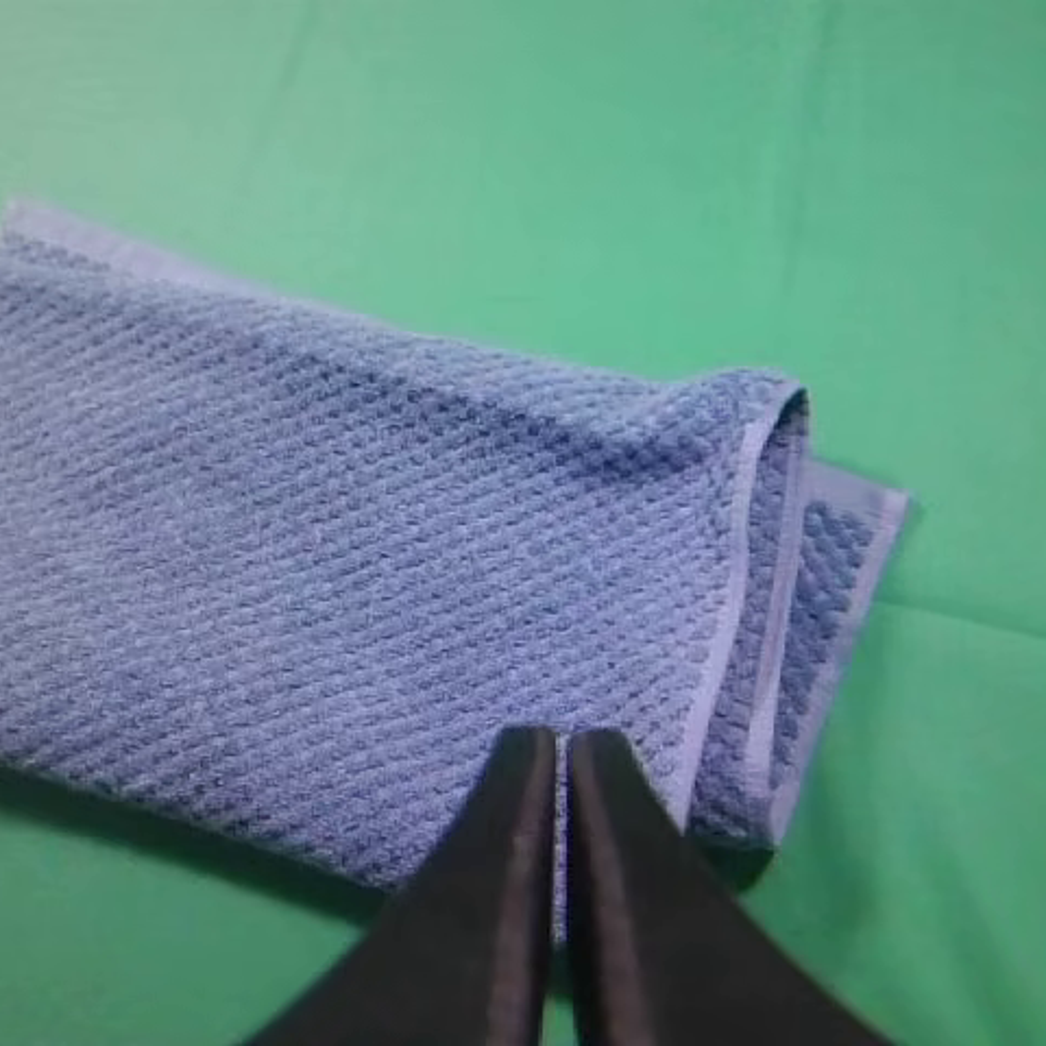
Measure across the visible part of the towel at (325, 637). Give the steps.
True size: about 19.9 cm
Endpoints: (277, 851), (395, 330)
Size in pixels = sqrt((395 - 277)^2 + (851 - 330)^2) = 534 px
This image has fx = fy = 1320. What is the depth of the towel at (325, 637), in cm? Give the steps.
Depth = focal length * true size / size in pixels = 1320 * 19.9 / 534 = 49.2 cm
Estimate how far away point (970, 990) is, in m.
0.41
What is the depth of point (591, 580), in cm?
45.8
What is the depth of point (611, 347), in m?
0.53
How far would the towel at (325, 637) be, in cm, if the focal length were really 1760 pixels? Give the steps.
Depth = focal length * true size / size in pixels = 1760 * 19.9 / 534 = 65.6 cm
